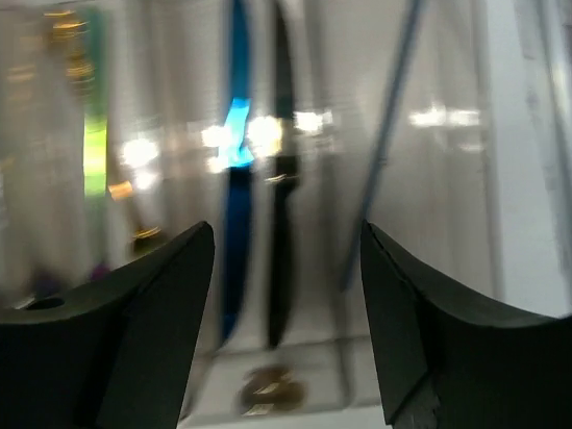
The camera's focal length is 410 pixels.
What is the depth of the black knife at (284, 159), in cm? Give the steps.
Physical size ≈ 19.9 cm
Edges: (282, 339), (286, 24)
Size in the image = √((286 − 282)² + (339 − 24)²) = 315 px
Depth = focal length × physical size ÷ size in the image = 410 × 19.9 ÷ 315 = 25.9 cm
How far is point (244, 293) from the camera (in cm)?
26.0
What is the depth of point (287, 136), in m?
0.254
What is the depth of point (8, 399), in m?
0.051
